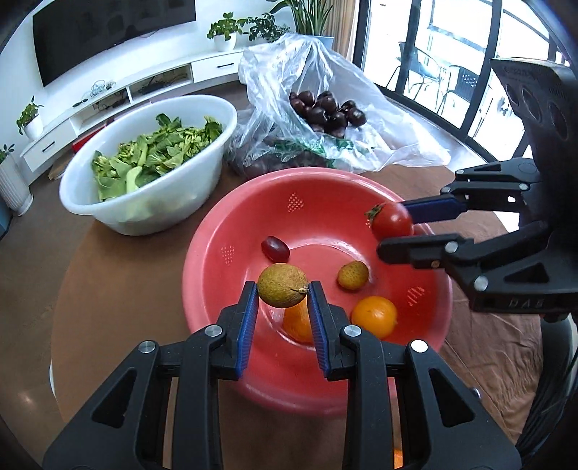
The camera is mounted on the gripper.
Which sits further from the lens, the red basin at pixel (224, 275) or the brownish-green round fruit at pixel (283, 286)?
The red basin, I'd say.
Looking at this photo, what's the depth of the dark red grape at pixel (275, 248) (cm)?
It's roughly 19.8cm from the lens.
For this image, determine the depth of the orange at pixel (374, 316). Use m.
Maybe 0.145m.
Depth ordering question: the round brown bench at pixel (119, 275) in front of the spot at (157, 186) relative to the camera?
Nope
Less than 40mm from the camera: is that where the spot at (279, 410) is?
Nope
